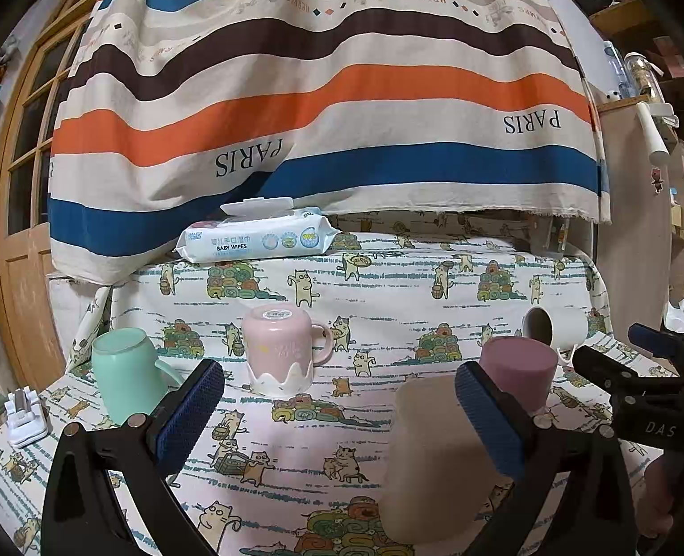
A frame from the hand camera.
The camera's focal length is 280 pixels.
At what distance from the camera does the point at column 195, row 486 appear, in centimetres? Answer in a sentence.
The point at column 195, row 486 appears at a camera distance of 14.7 cm.
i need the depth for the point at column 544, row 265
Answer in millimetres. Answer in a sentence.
From where the picture was taken, the point at column 544, row 265 is about 392 mm away.
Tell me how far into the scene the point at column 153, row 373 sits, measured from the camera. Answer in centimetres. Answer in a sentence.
From the lens, the point at column 153, row 373 is about 22.7 cm away.
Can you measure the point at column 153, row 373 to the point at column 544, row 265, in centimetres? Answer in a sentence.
The direct distance between the point at column 153, row 373 and the point at column 544, row 265 works out to 59.4 cm.
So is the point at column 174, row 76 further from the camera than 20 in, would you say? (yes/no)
No
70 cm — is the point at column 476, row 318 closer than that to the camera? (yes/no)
Yes
